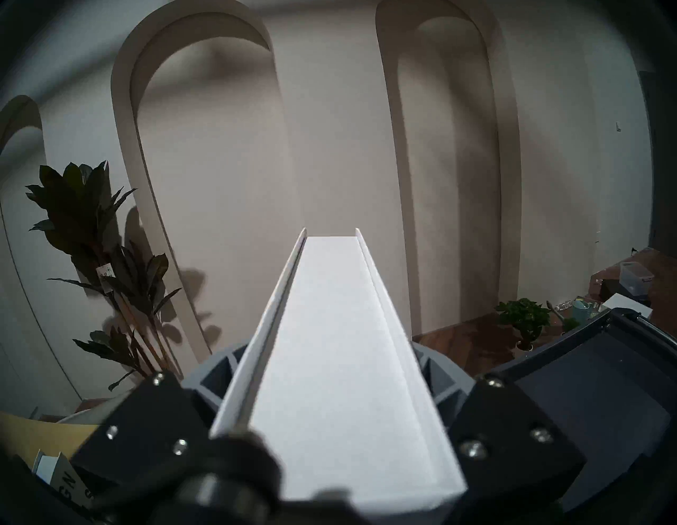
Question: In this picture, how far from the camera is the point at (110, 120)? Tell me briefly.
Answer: 98 cm, roughly.

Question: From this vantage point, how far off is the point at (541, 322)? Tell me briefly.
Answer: Maybe 137 cm.

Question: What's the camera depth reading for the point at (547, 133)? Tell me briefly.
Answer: Depth: 133 cm.

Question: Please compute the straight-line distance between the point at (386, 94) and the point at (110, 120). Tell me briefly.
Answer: Around 131 cm, point to point.

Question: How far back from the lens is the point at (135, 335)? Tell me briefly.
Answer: The camera is 127 cm from the point at (135, 335).

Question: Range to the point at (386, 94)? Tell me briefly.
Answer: Its depth is about 116 cm.

